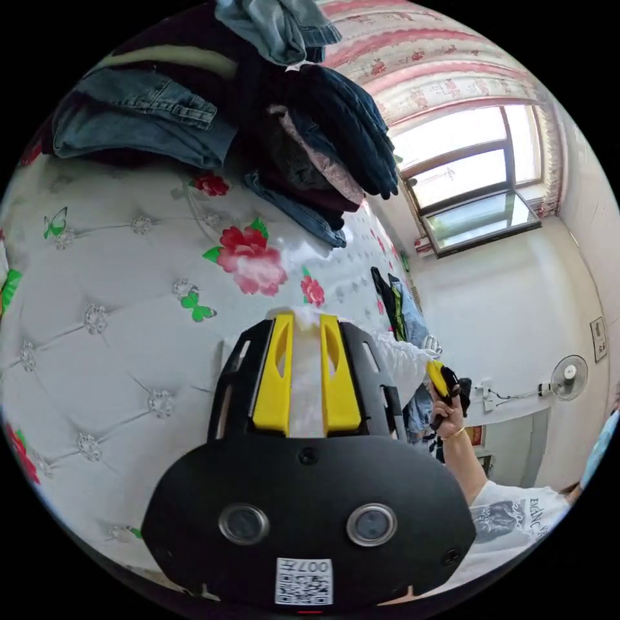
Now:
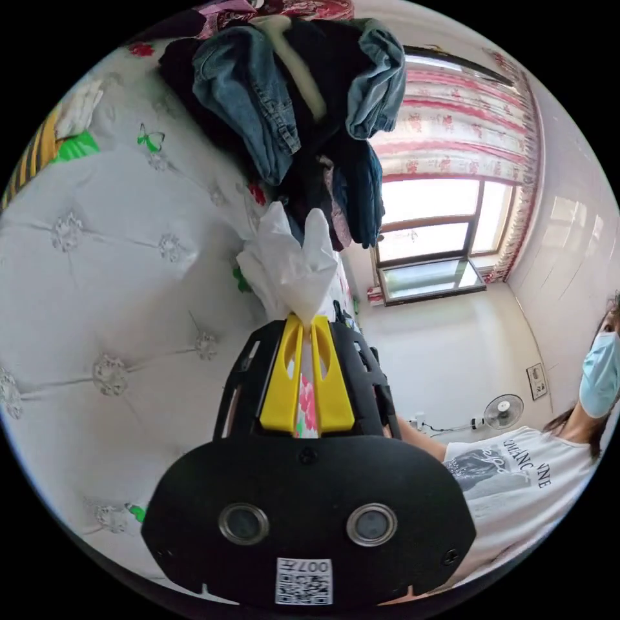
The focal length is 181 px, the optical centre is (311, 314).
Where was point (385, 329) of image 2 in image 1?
[441, 284]
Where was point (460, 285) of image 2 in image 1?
[513, 223]
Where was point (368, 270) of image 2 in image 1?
[410, 220]
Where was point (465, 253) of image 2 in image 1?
[510, 185]
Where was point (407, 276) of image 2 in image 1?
[454, 220]
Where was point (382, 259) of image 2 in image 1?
[422, 205]
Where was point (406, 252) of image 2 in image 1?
[447, 192]
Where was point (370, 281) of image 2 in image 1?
[415, 232]
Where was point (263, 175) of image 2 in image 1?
[197, 164]
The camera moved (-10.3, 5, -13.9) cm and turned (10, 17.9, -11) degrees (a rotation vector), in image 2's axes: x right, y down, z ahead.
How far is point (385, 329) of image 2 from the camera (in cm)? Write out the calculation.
In image 1: (441, 284)
Lens distortion: too large to triangulate
Estimated depth ≈ 257.3 cm
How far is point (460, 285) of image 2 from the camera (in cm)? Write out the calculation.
In image 1: (513, 223)
Lens distortion: too large to triangulate
Estimated depth ≈ 225.2 cm
